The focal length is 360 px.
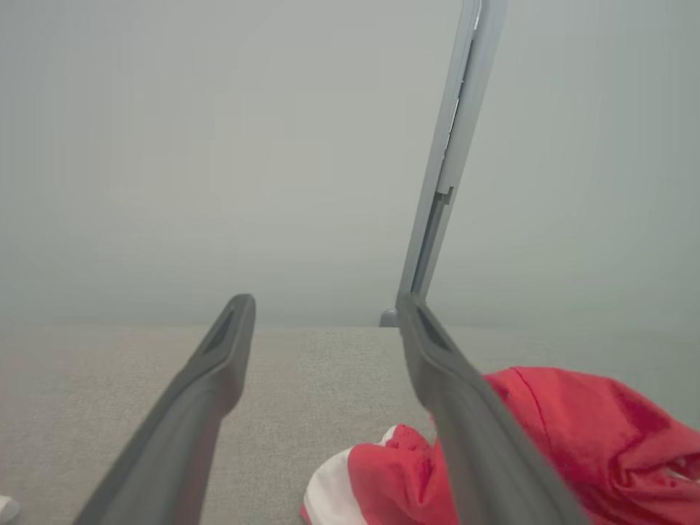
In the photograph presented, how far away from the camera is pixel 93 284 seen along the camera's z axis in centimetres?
58.3

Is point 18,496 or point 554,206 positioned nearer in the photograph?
point 18,496

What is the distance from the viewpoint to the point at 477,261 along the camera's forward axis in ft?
2.518

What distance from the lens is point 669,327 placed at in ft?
3.231

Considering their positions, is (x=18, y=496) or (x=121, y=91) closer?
(x=18, y=496)

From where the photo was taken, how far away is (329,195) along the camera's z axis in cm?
63.2

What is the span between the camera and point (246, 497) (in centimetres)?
21.3

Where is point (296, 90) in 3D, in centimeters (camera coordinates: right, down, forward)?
(-8.3, -26.2, 55.3)

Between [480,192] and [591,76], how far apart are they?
0.271m

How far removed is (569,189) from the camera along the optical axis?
0.742 meters

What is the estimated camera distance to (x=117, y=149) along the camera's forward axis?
0.518 metres

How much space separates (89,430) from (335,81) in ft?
1.773

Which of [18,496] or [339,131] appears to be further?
[339,131]

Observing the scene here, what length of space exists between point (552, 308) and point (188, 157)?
2.764ft

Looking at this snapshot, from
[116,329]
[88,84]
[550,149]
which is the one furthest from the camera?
[550,149]

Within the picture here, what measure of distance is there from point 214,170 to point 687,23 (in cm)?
87.6

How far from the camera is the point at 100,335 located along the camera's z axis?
1.171ft

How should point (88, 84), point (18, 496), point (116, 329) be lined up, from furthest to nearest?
point (88, 84), point (116, 329), point (18, 496)

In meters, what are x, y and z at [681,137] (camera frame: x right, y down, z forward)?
(0.675, -0.256, 0.747)

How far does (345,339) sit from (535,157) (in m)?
0.536

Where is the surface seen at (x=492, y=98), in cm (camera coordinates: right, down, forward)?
(24.3, -28.2, 63.5)

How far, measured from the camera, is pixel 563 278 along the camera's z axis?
2.733ft

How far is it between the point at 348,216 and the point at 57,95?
465mm
